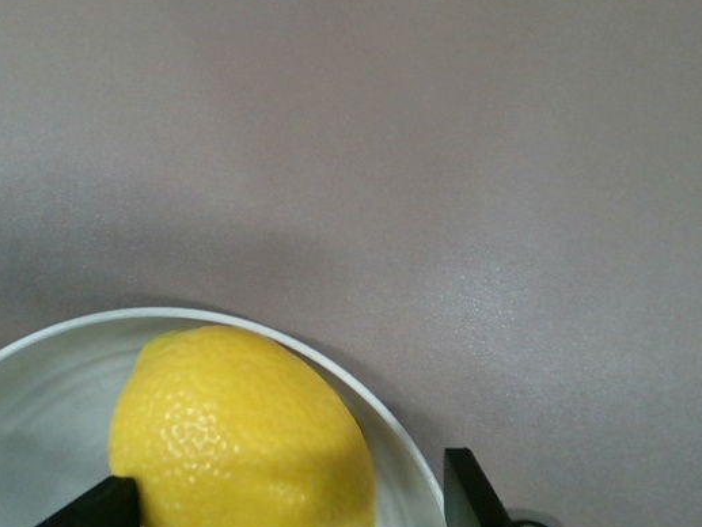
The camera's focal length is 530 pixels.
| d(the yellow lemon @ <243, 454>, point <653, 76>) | 8.1 in |
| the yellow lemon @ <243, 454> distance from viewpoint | 5.3 in |
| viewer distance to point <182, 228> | 7.6 in |
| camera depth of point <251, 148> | 7.8 in |
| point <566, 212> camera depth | 8.1 in |
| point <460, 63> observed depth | 8.0 in |
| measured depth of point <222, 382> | 5.6 in |
